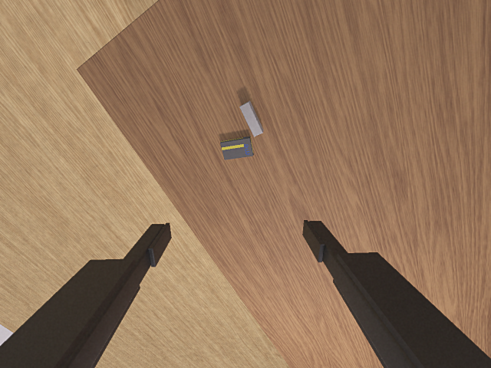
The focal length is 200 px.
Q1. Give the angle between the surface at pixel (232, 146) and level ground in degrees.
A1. 0

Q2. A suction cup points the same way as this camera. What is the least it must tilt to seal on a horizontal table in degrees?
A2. 29

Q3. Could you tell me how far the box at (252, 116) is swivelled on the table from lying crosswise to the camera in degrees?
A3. 62

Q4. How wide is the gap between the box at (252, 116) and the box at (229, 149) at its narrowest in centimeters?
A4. 0.9

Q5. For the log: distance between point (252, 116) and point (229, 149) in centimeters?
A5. 7.5

